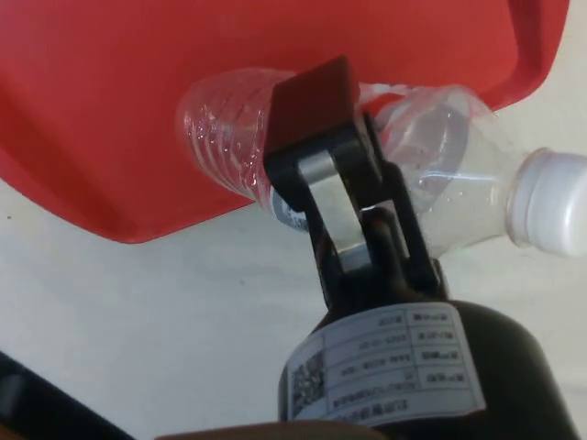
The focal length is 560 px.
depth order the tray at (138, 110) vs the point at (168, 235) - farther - The point at (168, 235).
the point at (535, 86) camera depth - 36.9 centimetres.
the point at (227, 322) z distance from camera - 56.6 centimetres.
